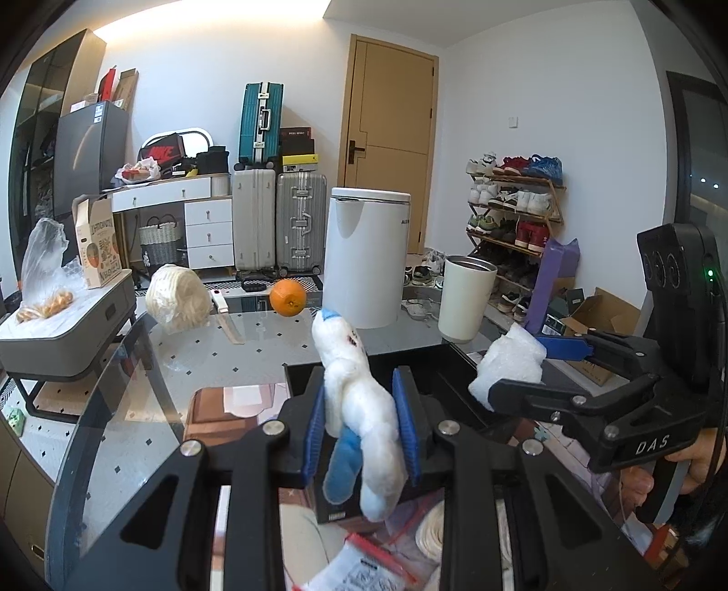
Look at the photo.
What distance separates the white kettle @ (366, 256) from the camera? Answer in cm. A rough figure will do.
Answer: 43 cm
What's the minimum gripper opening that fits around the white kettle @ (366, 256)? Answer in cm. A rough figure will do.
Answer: 13 cm
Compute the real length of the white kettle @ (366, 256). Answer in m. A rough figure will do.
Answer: 0.22 m
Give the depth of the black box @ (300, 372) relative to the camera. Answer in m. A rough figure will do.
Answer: 0.23 m
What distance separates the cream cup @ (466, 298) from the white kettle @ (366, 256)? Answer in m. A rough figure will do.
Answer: 0.16 m
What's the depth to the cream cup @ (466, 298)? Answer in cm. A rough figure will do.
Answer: 40 cm
